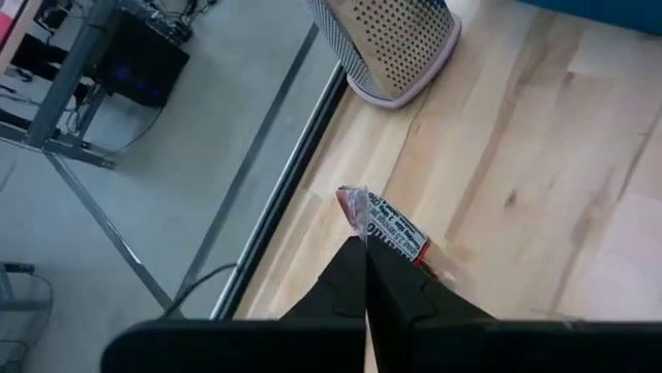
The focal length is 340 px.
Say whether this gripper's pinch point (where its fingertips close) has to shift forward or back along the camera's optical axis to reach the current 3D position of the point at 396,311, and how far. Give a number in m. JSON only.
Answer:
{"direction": "back", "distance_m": 0.042}

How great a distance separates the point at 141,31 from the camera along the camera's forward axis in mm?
2221

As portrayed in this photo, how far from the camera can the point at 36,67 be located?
95.24 inches

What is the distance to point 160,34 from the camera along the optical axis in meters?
2.323

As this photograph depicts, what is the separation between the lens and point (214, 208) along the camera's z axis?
192.3cm

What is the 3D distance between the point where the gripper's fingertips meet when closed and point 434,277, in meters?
0.293

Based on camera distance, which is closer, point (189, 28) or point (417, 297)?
point (417, 297)

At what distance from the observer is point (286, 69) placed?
195.7cm

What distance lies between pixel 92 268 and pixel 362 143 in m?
2.695

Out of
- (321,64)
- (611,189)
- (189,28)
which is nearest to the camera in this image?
(611,189)

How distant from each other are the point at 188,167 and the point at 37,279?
185.9 cm

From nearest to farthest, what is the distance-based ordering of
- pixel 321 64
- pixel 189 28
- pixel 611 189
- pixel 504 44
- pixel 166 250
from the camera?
pixel 611 189, pixel 504 44, pixel 321 64, pixel 166 250, pixel 189 28

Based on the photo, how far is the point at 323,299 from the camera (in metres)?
0.065

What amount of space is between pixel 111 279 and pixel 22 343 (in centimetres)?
111.3

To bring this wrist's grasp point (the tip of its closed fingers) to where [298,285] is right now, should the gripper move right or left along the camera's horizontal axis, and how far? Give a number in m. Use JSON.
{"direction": "left", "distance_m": 0.059}

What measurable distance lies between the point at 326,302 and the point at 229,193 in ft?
6.319

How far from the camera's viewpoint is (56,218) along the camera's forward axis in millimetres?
2893

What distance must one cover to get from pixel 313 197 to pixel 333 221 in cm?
5.2

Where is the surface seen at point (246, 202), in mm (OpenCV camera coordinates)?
(-470, 70, 1804)

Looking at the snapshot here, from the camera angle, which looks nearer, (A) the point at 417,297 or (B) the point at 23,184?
(A) the point at 417,297

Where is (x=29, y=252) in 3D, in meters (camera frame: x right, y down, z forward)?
(-2.723, 0.560, 2.962)

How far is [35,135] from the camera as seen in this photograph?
7.350ft

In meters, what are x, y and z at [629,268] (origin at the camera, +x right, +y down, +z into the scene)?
(0.260, 0.070, 0.291)

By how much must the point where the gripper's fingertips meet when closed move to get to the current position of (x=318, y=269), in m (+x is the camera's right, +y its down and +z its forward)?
(-0.032, 0.089, 0.341)

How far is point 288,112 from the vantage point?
184.5 centimetres

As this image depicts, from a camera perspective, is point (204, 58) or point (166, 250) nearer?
point (166, 250)

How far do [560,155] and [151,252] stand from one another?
2.276m
